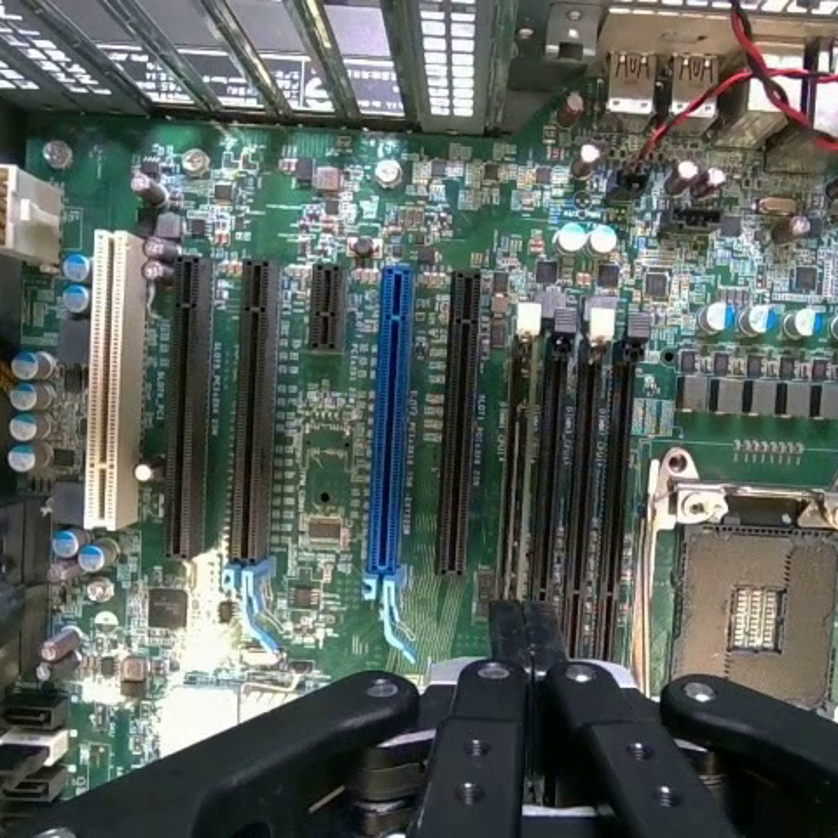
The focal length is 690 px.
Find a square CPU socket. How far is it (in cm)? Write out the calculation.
Location: (758, 601)
Edge pixels: (678, 606), (831, 621)
Size in pixels = sqrt((831 - 678)**2 + (621 - 606)**2) = 154 px
True size ~ 4.8 cm
Distance from the camera = focal length * true size / size in pixels = 690 * 4.8 / 154 = 21.5 cm
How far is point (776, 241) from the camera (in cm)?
20.5
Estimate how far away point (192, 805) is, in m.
0.074
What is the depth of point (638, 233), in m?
0.206
